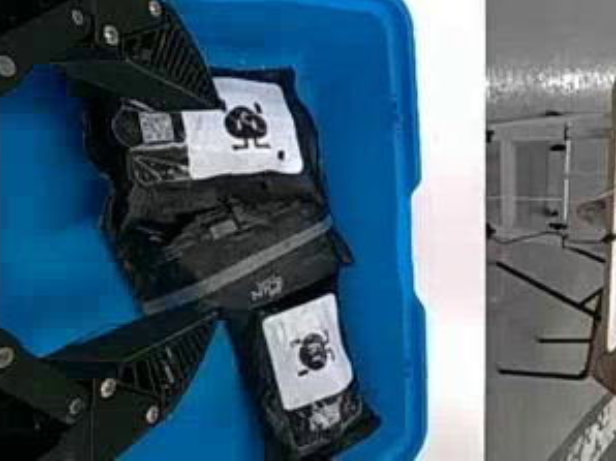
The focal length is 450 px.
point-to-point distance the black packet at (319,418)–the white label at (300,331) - 2.4 inches
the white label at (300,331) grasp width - 1.9 inches
